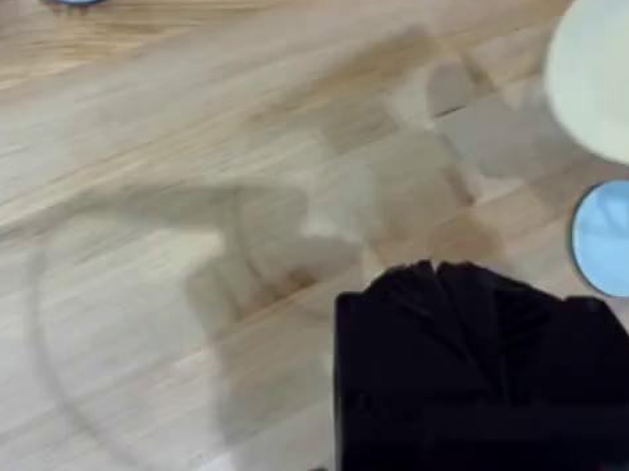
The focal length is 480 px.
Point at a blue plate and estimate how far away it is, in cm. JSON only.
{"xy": [621, 238], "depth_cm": 47.5}
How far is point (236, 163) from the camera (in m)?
0.392
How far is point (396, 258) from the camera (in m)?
0.423
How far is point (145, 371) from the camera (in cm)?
37.1
